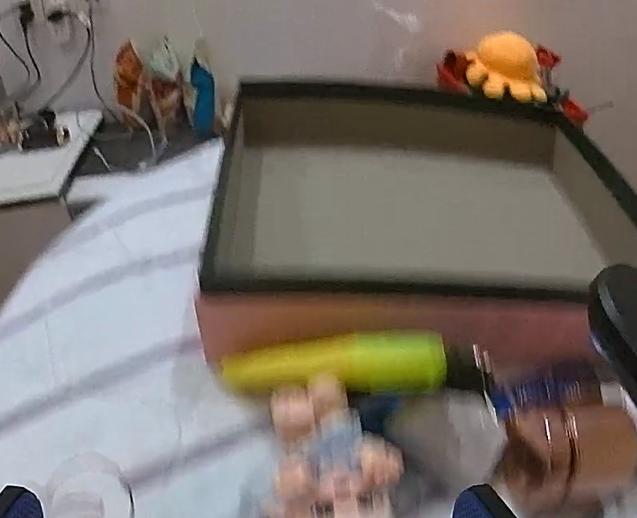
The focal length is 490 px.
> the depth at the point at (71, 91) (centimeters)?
It's 110.1 cm away.
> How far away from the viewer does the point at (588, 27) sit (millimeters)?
1108 mm or so.
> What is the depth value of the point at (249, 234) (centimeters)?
It's about 31.5 cm away.
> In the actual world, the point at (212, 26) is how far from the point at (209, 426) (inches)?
Just about 42.5 in.
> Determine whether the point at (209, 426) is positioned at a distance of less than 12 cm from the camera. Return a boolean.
False
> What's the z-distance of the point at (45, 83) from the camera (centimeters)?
Around 107.0 cm.
